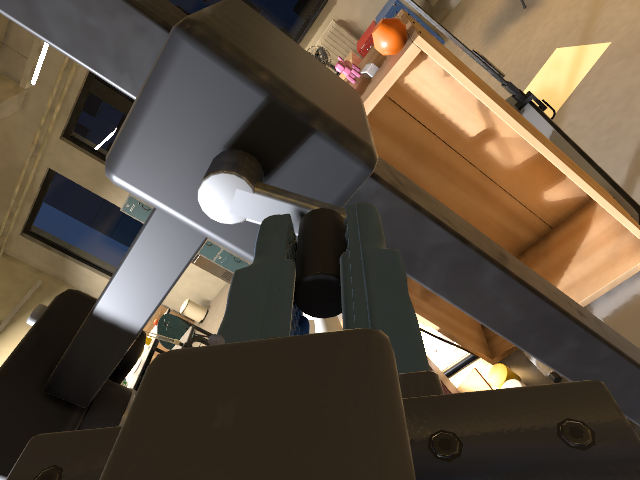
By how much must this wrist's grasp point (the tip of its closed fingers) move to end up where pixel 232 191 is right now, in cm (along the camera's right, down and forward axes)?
(-3.1, -1.7, -0.5)

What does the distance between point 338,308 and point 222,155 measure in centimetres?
7.2

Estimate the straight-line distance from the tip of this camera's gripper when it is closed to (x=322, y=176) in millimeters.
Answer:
31

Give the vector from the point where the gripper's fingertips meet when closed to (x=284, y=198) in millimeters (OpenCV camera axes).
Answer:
(-14, -15, -3)

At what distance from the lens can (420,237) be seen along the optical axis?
22.8cm

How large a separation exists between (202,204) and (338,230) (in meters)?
0.05

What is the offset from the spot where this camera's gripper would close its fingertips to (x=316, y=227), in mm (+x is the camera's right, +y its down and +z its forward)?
(-3, -5, -13)

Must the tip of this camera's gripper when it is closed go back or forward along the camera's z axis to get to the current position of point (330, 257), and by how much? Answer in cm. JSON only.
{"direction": "back", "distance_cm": 2.7}

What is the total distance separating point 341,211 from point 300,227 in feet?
0.06

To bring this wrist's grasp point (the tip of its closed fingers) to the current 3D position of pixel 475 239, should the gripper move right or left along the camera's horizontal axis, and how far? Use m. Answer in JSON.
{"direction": "right", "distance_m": 0.082}

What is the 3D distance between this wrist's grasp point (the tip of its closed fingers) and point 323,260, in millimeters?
30

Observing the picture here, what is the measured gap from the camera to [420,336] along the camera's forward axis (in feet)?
0.31

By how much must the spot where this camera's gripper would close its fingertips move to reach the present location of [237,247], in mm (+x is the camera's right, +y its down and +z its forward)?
(-37, 2, 35)

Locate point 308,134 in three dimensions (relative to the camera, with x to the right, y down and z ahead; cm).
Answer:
(-0.4, -3.9, 16.6)

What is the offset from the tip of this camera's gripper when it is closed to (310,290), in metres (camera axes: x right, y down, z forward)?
(-0.004, 0.013, -0.031)

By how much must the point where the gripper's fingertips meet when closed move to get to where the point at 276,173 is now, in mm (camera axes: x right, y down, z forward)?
(-18, -27, 16)

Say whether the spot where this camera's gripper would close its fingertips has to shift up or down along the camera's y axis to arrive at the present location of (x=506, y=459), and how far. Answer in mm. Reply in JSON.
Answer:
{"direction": "down", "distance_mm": 29}

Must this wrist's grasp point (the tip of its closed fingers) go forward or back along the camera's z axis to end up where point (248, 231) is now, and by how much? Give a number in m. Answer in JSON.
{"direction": "forward", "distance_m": 0.031}

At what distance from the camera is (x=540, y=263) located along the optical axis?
843 millimetres

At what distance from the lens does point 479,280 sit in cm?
24.2
